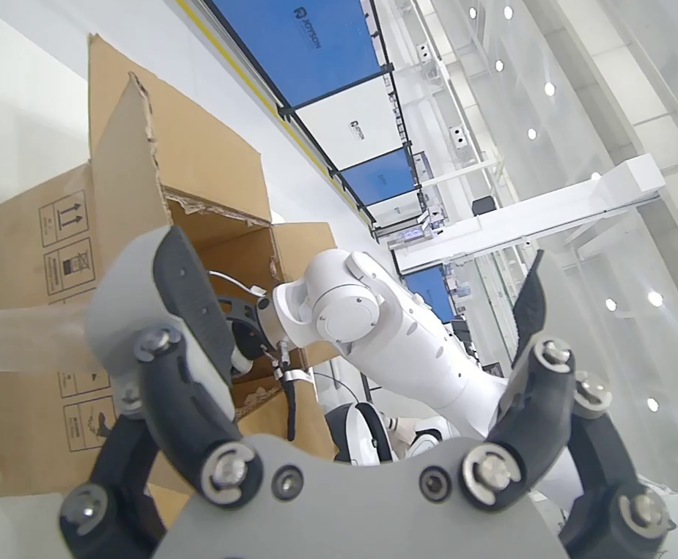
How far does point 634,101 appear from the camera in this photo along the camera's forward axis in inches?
144.69

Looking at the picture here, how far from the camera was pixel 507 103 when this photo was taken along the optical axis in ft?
19.350

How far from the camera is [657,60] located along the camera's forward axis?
350.2 cm

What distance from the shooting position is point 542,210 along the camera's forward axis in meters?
5.016

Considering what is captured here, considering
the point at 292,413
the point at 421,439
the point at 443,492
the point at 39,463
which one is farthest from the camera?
the point at 421,439

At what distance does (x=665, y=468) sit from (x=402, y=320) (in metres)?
7.065

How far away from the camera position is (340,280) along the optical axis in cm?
39.7

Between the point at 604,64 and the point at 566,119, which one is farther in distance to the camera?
the point at 566,119

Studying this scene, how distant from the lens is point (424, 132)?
19.856 ft

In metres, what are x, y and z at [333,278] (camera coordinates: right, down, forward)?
(-0.005, -0.001, 0.399)

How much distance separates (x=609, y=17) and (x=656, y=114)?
1451mm

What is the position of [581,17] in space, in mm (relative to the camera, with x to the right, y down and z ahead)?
(3160, -3398, 3850)

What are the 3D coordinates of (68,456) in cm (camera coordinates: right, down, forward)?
(-18.8, 12.3, 25.9)

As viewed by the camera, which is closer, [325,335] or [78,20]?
[325,335]

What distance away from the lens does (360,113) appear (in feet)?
11.499

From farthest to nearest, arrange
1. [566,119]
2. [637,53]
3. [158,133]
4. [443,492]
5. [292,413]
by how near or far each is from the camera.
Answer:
[566,119]
[637,53]
[292,413]
[158,133]
[443,492]

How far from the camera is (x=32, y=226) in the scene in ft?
0.923

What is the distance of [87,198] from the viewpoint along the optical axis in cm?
25.9

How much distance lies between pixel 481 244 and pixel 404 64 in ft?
11.340

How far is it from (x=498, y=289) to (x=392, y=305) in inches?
268.36

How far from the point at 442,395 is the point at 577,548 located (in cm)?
38.9

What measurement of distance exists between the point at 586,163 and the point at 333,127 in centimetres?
379.5

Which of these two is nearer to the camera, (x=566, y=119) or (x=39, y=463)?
(x=39, y=463)
